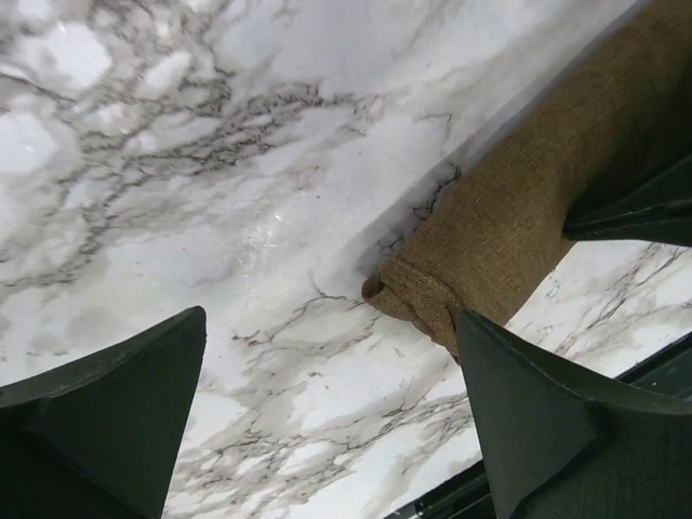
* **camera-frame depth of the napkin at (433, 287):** 8 in.
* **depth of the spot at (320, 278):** 9 in.
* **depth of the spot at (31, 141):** 7 in.
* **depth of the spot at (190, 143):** 7 in.
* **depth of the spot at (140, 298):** 8 in.
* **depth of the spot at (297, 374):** 10 in.
